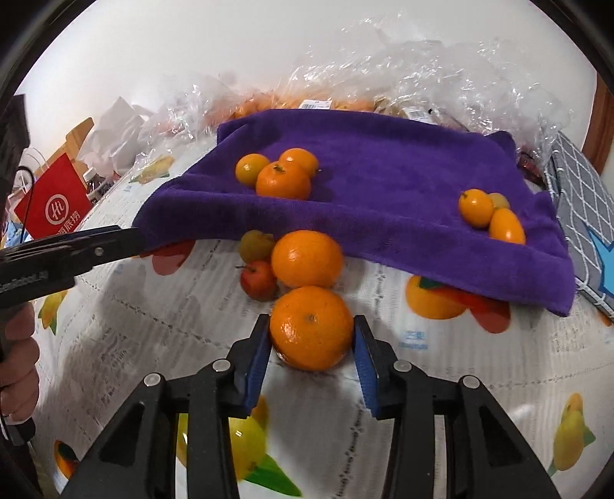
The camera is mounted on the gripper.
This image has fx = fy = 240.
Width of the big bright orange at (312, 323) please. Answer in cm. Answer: 3.8 centimeters.
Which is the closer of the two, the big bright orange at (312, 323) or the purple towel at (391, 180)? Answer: The big bright orange.
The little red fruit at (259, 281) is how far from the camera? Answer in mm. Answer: 133 millimeters.
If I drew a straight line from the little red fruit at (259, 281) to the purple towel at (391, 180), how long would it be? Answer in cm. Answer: 15.6 centimeters.
